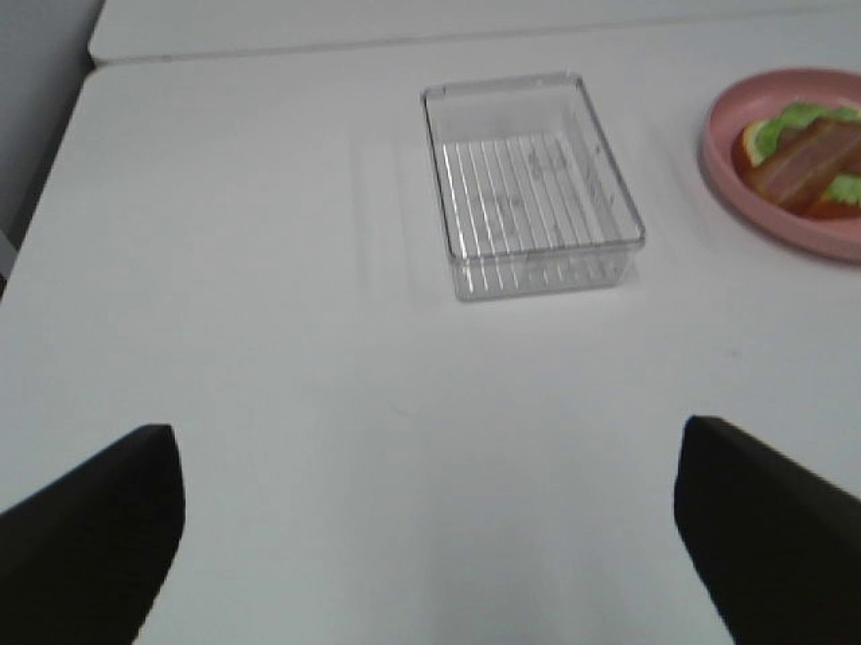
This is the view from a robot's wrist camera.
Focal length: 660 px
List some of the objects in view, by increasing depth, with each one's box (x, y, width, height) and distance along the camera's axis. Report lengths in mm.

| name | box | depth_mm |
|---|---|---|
| green lettuce | [756, 101, 105, 105] | 493 |
| brown meat piece | [744, 118, 117, 96] | 495 |
| brown meat piece | [778, 126, 83, 50] | 528 |
| clear plastic tray | [422, 73, 222, 227] | 540 |
| pink plate | [702, 69, 159, 193] | 582 |

